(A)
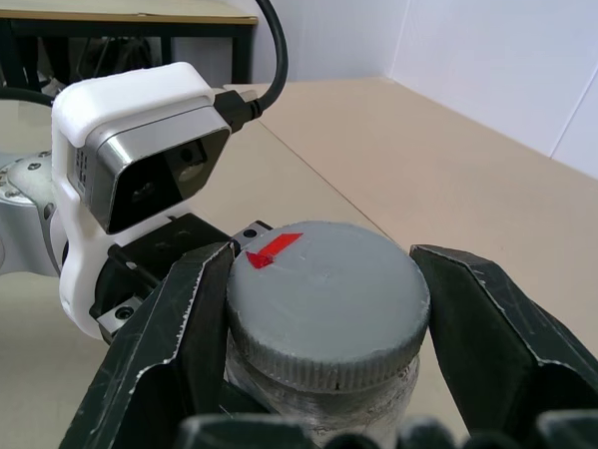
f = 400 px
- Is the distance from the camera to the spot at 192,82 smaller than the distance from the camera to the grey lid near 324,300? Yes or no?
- No.
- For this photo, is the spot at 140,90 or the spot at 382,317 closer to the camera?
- The spot at 382,317.
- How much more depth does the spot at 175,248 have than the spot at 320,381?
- Roughly 2.9 in.
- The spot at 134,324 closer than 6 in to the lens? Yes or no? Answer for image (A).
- Yes.
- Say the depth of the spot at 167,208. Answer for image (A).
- Roughly 5.8 in.
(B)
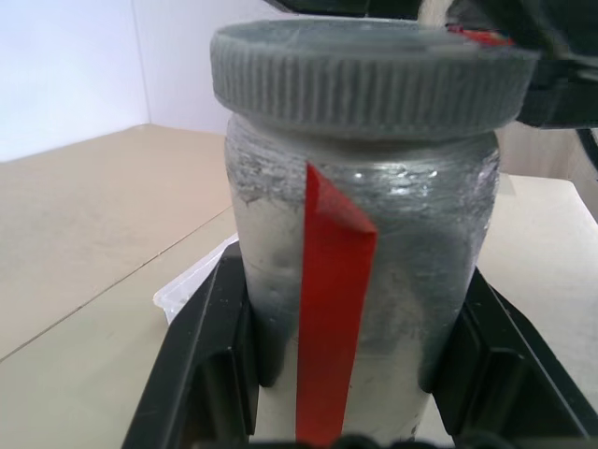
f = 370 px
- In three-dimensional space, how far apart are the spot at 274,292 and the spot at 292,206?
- Roughly 0.6 in.
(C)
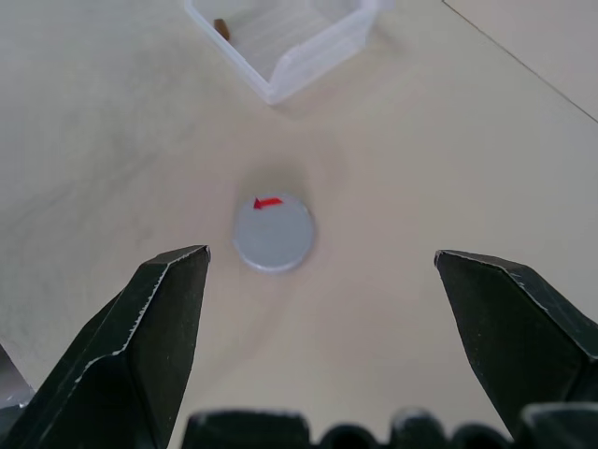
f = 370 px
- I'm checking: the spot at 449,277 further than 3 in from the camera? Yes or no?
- Yes.
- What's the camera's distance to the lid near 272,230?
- Roughly 9.2 in.
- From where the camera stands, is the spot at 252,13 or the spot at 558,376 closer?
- The spot at 558,376.
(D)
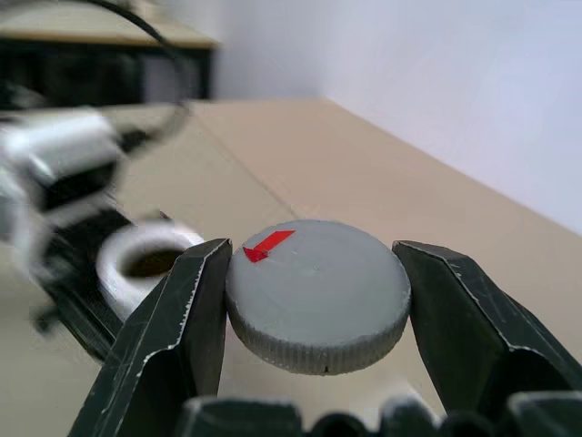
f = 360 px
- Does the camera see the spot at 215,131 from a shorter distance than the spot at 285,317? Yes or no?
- No.
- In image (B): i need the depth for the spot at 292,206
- Roughly 2.2 in.
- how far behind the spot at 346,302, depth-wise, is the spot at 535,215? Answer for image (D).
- Roughly 19.4 in.
